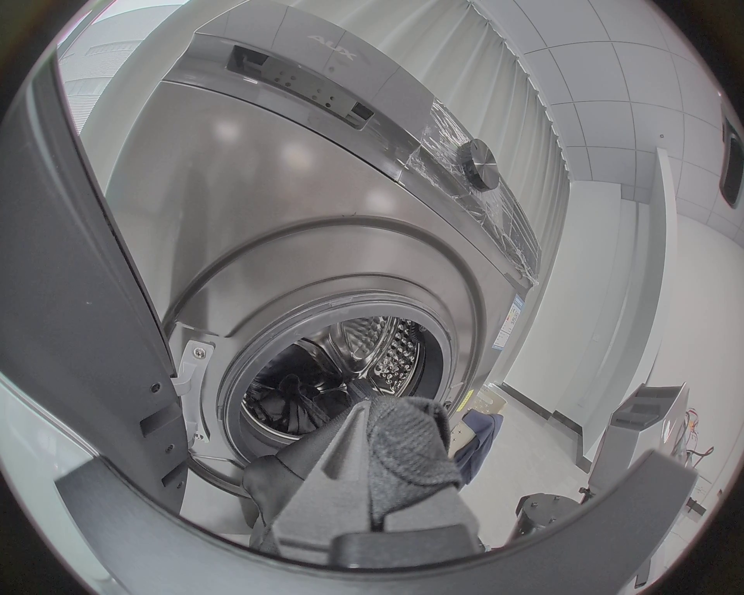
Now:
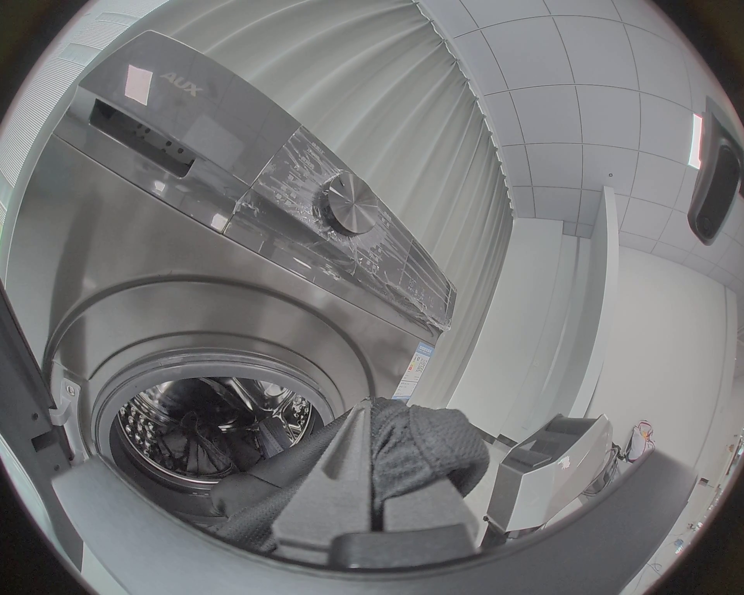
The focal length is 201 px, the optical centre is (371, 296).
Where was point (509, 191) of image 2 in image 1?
[563, 152]
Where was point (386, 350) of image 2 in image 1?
[496, 298]
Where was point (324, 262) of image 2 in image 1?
[465, 213]
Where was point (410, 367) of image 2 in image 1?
[507, 317]
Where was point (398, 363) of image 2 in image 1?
[501, 311]
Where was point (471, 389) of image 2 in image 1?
[530, 362]
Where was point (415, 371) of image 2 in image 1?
[510, 323]
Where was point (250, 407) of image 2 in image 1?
[340, 369]
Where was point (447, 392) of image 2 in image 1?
[505, 365]
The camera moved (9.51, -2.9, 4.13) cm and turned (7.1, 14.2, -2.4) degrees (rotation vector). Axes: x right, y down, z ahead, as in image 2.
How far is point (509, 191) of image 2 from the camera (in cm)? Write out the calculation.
In image 1: (563, 152)
Lens distortion: too large to triangulate
Depth ≈ 215.2 cm
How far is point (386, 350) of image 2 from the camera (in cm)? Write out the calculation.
In image 1: (496, 298)
Lens distortion: too large to triangulate
Depth ≈ 27.6 cm
